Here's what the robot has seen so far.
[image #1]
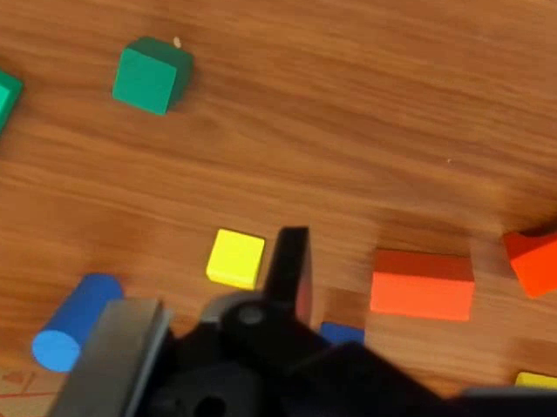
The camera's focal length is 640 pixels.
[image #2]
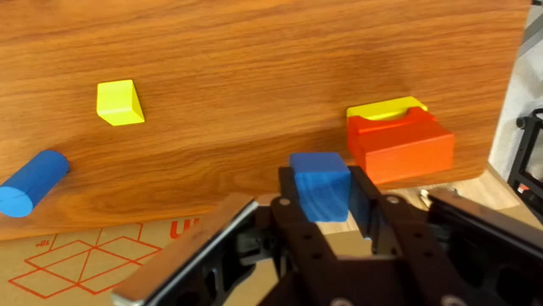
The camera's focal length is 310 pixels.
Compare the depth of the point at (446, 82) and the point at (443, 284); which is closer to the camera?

The point at (443, 284).

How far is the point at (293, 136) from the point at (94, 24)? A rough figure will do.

Approx. 7 in.

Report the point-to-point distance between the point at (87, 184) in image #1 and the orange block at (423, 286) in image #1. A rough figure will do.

Approx. 8 in.

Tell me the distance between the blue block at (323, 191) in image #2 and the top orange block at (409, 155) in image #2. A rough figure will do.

Approx. 4 in.

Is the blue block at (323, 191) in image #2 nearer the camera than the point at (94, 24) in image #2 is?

Yes.

